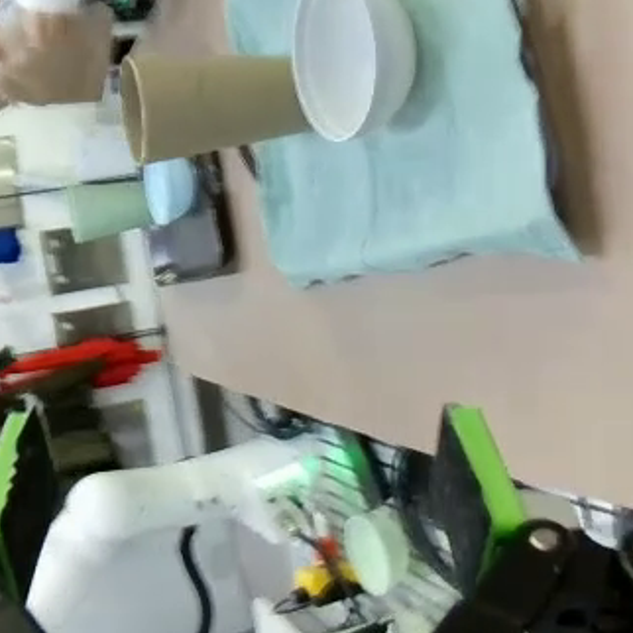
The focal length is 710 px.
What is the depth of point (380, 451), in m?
0.904
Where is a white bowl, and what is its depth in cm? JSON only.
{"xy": [335, 71], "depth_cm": 50.3}
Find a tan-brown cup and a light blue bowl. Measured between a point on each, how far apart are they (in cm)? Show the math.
Tan-brown cup: pixel (187, 107), depth ≈ 52.9 cm
Light blue bowl: pixel (170, 183), depth ≈ 94.4 cm
Gap in the image plane ≈ 5.9 cm
Depth gap = 94.4 − 52.9 = 41.5 cm
Total distance = √(gap in the image plane² + depth gap²) = √(5.9² + 41.5²) = 41.9 cm
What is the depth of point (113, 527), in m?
0.993
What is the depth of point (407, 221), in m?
0.476
